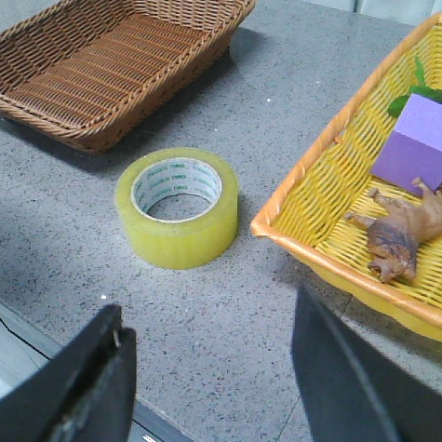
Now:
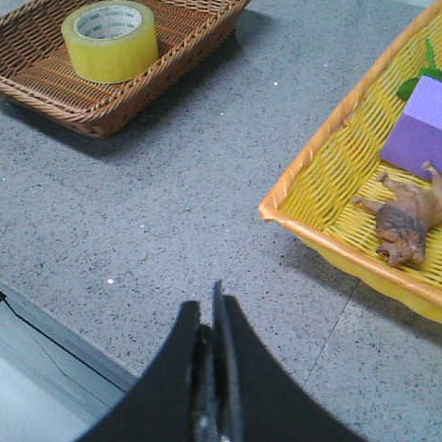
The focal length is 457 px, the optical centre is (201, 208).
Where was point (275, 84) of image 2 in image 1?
[269, 100]
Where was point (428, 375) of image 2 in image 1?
hidden
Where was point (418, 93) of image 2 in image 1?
[408, 111]
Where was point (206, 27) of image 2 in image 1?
[200, 45]
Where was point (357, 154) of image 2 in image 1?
[349, 170]
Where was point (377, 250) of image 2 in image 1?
[369, 266]
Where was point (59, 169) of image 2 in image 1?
[53, 185]
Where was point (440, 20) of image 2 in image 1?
[429, 38]
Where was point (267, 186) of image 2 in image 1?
[260, 201]
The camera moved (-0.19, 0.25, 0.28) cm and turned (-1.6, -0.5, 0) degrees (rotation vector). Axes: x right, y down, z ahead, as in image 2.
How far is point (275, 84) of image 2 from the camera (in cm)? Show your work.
Same point in image 1: (269, 100)
Lens distortion: small
With the camera's turn undone = (269, 100) rotated by (1.6, 0.5, 0) degrees = (274, 86)
Shift in y = 86 - 84 = 2 px, too small to triangulate
Estimated depth ≈ 55.8 cm
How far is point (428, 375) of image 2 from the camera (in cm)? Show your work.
Same point in image 1: hidden, so can't triangulate
Estimated depth ≈ 32.5 cm
